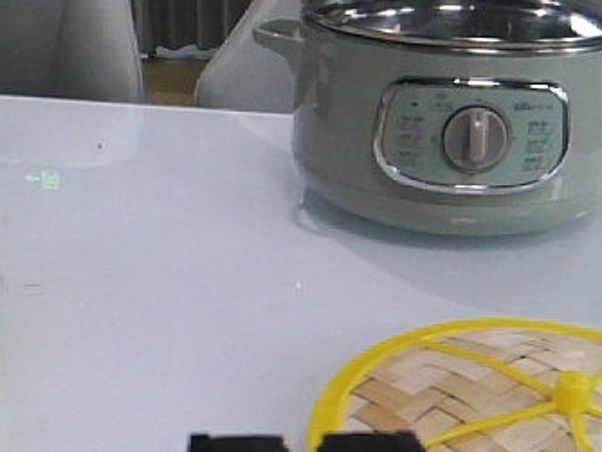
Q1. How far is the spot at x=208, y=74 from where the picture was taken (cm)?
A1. 97.4 centimetres

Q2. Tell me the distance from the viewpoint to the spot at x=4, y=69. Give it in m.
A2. 1.058 metres

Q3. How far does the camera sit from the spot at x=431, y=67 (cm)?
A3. 55.5 centimetres

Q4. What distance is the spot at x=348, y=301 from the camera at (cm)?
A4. 54.0 centimetres

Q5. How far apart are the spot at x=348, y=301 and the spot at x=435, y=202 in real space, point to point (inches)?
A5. 3.7 inches

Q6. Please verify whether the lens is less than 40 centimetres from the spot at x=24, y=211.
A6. No

